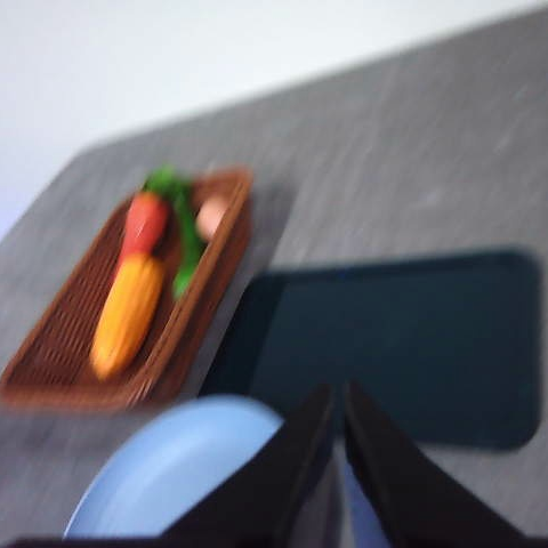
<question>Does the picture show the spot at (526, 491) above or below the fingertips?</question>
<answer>Below</answer>
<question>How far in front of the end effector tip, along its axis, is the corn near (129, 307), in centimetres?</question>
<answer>34.5 centimetres</answer>
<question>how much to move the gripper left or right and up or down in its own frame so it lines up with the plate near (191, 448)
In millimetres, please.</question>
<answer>Left 112 millimetres; down 199 millimetres</answer>
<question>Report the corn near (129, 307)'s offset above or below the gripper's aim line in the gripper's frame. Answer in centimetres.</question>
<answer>Down 13.8 centimetres</answer>
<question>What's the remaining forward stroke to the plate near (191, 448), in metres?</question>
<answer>0.219 metres</answer>
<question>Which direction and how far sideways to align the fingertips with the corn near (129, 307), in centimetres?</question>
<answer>Left 19.7 centimetres</answer>
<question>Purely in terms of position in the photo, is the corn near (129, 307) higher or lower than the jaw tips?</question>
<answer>Higher</answer>
